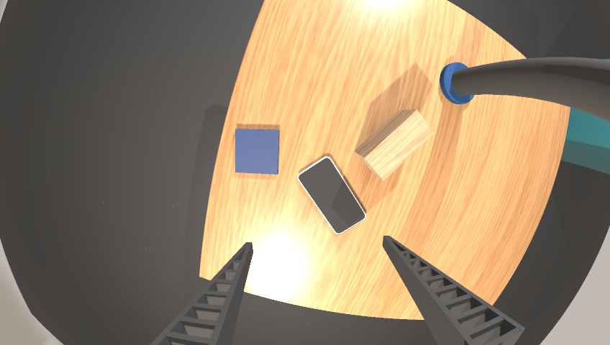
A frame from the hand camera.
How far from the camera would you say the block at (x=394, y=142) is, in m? 0.362 m
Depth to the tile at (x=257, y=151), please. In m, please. 0.439 m
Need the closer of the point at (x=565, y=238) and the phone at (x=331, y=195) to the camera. The phone at (x=331, y=195)
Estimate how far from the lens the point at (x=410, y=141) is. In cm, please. 36.1 cm
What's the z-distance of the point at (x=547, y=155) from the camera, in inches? 17.5 in
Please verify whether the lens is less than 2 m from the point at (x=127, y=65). Yes
